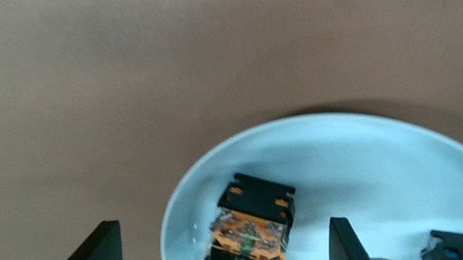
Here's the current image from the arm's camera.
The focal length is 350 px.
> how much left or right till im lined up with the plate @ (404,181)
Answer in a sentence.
Centering the tool tip on the plate @ (404,181) calls for a sideways translation of 0.080 m to the right.
